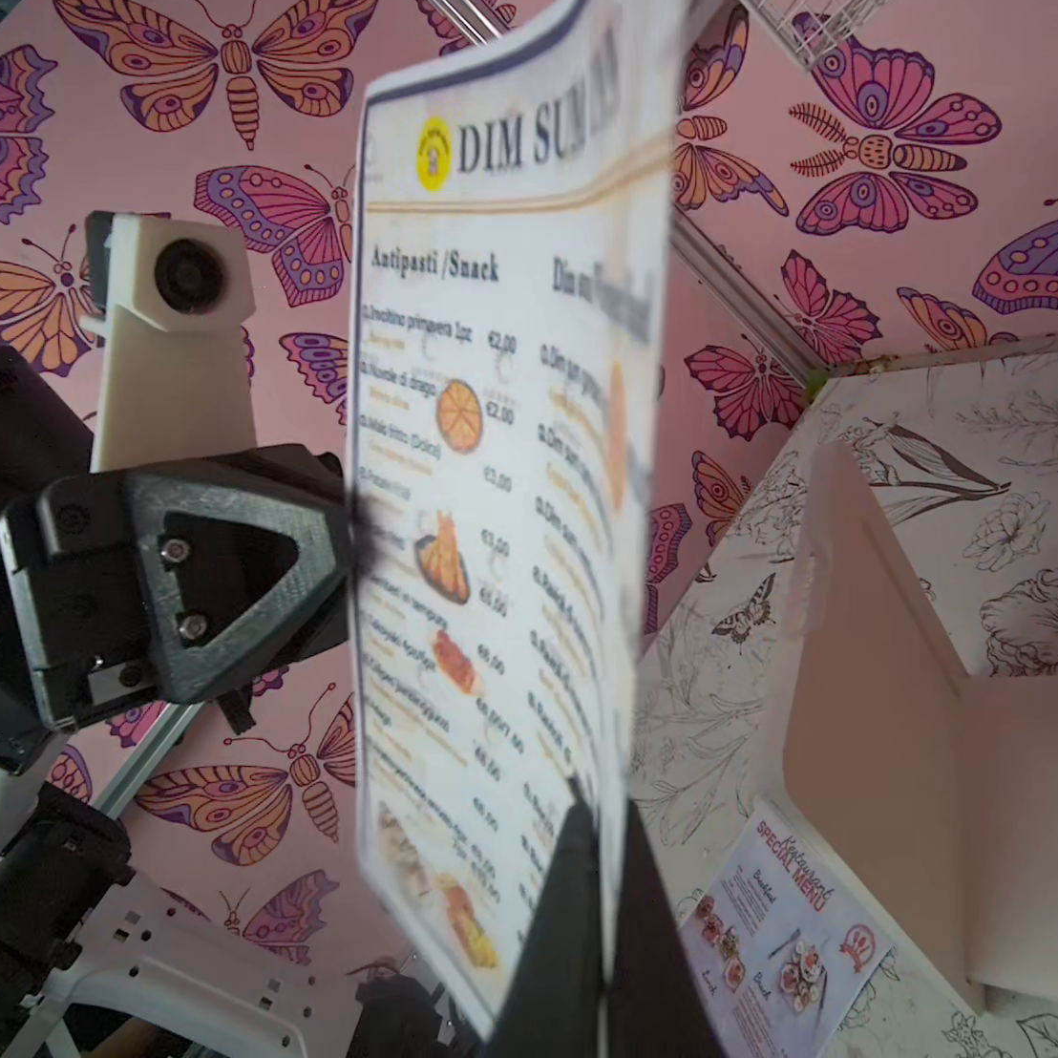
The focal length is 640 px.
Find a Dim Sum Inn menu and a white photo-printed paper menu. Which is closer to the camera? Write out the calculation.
Dim Sum Inn menu: pixel (515, 140), depth ~ 10.7 cm
White photo-printed paper menu: pixel (789, 944), depth ~ 41.2 cm
Compare the depths: 10.7 < 41.2
Answer: Dim Sum Inn menu
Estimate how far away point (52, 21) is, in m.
0.666
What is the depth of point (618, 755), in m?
0.082
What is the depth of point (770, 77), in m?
0.568
